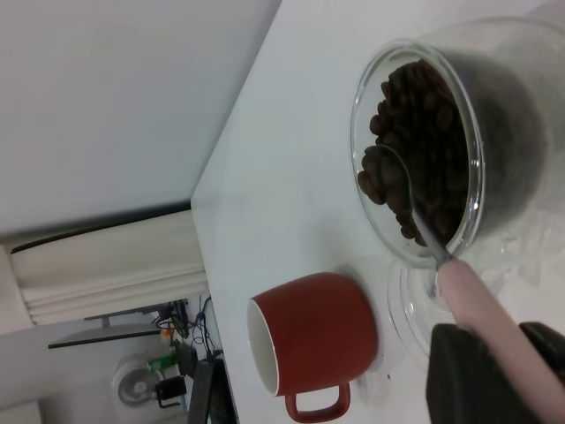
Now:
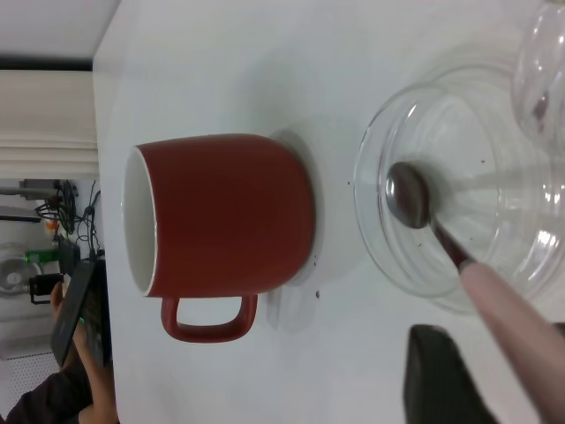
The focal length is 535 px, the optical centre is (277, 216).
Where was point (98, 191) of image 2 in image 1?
[206, 298]
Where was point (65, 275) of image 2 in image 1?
[186, 376]
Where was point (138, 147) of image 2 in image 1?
[253, 299]
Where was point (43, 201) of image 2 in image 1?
[157, 313]
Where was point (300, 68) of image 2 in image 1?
[345, 225]
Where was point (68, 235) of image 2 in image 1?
[183, 339]
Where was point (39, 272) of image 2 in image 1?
[161, 377]
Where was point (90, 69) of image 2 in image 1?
[189, 207]
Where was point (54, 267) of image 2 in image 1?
[174, 370]
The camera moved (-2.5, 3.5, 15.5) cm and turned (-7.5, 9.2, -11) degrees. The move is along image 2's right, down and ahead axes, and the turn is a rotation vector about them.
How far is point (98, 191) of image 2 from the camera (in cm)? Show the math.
Match in image 1: (206, 298)
Lens distortion: small
With the camera's turn undone = (206, 298) rotated by (7.5, -9.2, 11) degrees = (109, 206)
Disparity in y = 206 - 191 = 15 px
Pixels from centre = 206 - 216 = -10 px
Depth = (focal length * move down - pixels from centre * move ahead) / disparity = (535 * 3.5 - (-10) * 15.5) / 15 = (1872.5 - (-155)) / 15 = 2027.5 / 15 = 135.2 cm
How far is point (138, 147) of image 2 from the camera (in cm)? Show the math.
Match in image 1: (253, 299)
Lens distortion: small
With the camera's turn undone = (253, 299) rotated by (7.5, -9.2, 11) degrees = (158, 215)
Disparity in y = 215 - 147 = 68 px
Pixels from centre = 215 - 216 = -1 px
Depth = (focal length * move down - pixels from centre * move ahead) / disparity = (535 * 3.5 - (-1) * 15.5) / 68 = (1872.5 - (-15.5)) / 68 = 1888 / 68 = 27.8 cm
